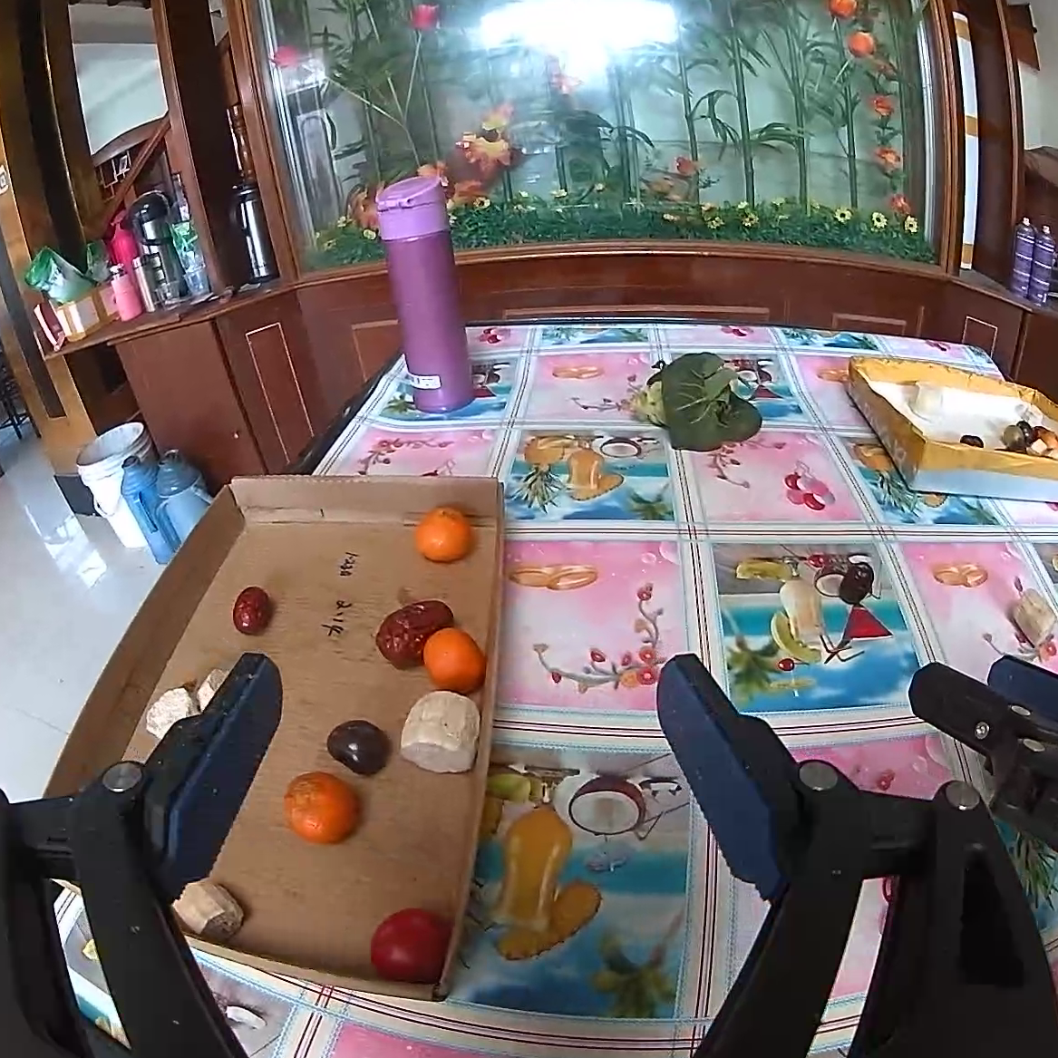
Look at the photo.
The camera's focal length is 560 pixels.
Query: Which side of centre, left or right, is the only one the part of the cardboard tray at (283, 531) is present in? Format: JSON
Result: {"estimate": "left"}
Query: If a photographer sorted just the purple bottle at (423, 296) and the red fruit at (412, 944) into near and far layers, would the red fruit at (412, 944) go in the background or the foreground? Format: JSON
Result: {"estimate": "the foreground"}
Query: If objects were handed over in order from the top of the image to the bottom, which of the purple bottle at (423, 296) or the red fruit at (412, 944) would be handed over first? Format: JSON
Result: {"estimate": "the purple bottle"}
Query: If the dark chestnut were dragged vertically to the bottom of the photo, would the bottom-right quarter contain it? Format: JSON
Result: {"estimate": "no"}
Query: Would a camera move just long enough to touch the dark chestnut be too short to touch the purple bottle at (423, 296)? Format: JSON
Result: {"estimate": "yes"}
